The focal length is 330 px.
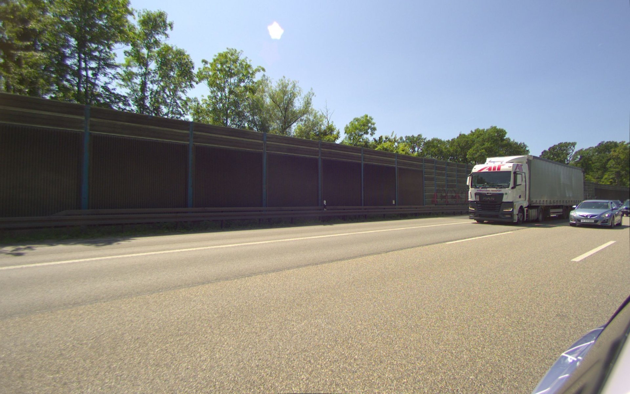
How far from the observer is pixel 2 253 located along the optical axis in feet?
26.8

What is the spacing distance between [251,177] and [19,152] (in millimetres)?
9053

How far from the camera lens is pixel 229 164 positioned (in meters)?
16.2

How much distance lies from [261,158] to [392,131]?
1739 cm

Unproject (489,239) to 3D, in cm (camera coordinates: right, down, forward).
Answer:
(624, 156, 1139)

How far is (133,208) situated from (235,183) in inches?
187

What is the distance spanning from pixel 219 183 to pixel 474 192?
14674 mm

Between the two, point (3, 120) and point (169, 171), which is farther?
point (169, 171)

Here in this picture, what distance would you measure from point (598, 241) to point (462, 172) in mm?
21882

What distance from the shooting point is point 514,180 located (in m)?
17.8

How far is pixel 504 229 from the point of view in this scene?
48.7 feet

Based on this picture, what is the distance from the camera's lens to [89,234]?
37.7 ft

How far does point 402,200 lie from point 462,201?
1006 centimetres

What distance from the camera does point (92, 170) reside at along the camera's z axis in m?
12.6

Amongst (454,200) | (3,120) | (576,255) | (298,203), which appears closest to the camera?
(576,255)

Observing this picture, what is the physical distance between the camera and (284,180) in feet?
60.0

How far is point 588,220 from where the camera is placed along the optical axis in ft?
55.4

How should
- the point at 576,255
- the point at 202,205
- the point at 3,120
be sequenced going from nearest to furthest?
the point at 576,255 → the point at 3,120 → the point at 202,205

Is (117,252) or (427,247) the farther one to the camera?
(427,247)

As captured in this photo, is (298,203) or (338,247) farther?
(298,203)

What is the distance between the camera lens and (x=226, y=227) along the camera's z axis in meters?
14.8

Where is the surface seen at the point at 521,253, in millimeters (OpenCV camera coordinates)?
(5572, 1535, 8615)

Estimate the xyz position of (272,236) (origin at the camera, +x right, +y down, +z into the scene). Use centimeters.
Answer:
(-139, 152, 1194)
